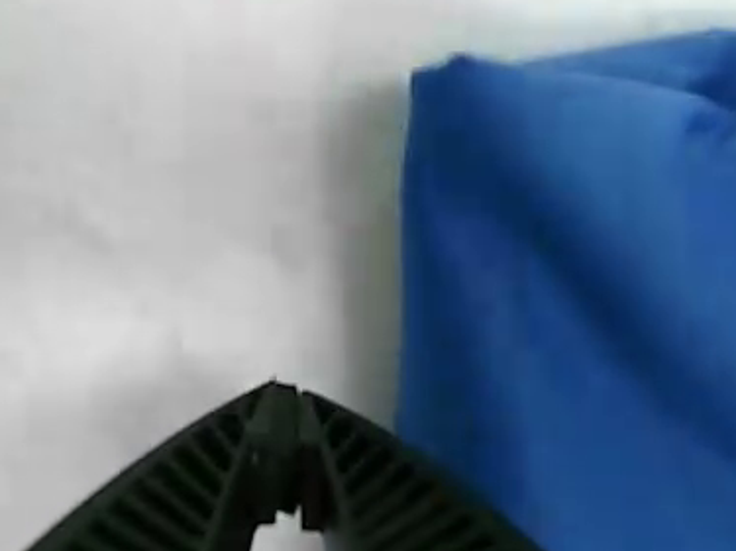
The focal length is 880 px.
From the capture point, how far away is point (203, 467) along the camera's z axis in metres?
0.111

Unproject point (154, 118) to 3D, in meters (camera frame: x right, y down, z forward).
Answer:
(-0.032, -0.024, 0.133)

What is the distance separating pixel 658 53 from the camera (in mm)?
133

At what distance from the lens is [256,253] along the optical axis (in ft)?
0.473

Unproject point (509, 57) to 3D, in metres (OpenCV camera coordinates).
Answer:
(0.021, -0.032, 0.132)

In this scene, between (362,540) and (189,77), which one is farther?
(189,77)

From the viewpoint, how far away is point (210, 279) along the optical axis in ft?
0.479

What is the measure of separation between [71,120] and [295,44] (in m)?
0.036

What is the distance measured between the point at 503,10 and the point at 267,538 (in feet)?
0.350

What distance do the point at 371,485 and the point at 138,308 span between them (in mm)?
60

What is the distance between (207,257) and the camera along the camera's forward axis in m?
0.144

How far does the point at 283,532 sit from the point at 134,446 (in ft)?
0.111

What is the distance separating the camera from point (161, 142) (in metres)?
0.135

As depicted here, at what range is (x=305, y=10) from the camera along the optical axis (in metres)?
0.127

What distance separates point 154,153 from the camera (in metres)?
0.136

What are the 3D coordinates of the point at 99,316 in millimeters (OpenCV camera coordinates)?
(-45, 7, 148)

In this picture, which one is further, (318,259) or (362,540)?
(318,259)

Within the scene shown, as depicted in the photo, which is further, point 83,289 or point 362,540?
point 83,289

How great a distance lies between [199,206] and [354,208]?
0.025 metres

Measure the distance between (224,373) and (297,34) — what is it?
6.0 cm

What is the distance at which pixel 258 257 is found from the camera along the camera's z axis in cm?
14.5
